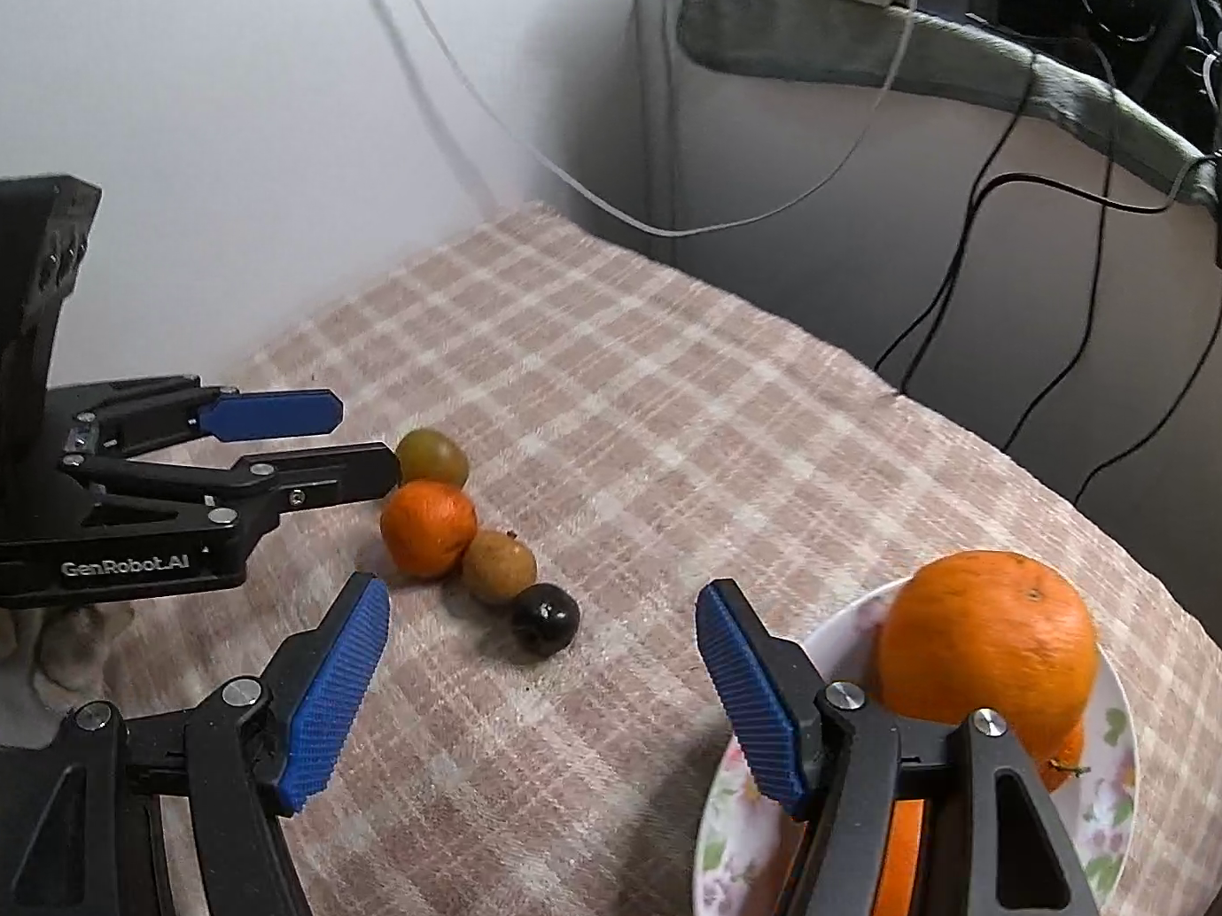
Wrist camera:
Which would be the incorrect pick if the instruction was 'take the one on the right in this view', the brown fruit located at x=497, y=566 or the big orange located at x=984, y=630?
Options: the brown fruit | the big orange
the brown fruit

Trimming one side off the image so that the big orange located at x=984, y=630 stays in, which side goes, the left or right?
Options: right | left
left

